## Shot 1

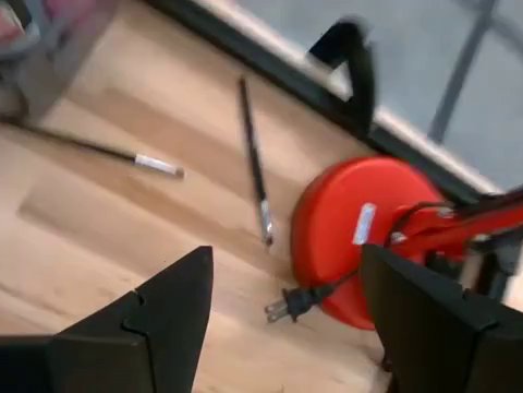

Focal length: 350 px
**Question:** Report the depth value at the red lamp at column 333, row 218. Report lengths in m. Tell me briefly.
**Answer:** Maybe 0.286 m.

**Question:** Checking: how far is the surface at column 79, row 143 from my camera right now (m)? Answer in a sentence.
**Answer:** I'd estimate 0.254 m.

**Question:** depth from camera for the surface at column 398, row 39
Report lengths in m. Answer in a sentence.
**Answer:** Its depth is about 1.348 m.

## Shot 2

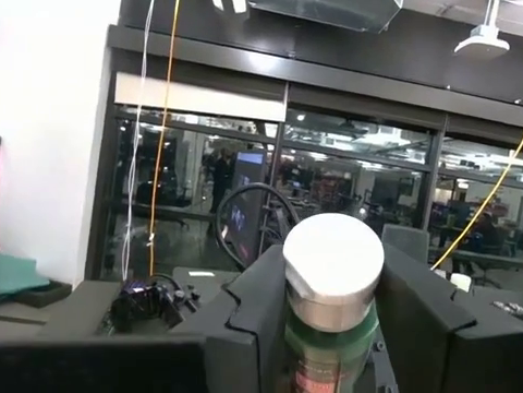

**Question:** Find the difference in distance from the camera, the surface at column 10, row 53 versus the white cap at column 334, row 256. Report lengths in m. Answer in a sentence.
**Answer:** I'd say 3.074 m.

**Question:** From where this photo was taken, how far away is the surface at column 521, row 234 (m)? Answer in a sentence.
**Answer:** I'd say 3.476 m.

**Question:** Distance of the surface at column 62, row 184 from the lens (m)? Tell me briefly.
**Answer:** Maybe 3.352 m.

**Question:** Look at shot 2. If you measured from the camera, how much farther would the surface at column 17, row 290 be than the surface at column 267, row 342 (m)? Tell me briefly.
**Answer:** 3.168 m more distance.

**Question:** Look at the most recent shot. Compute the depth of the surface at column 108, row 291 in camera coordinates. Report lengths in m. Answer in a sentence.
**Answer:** The depth is 1.443 m.

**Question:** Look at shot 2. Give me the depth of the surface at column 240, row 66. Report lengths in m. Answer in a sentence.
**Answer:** It's roughly 3.305 m from the lens.

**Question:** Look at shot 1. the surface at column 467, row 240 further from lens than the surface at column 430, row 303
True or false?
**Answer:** true

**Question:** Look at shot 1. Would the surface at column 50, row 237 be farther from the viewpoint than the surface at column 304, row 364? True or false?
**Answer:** false

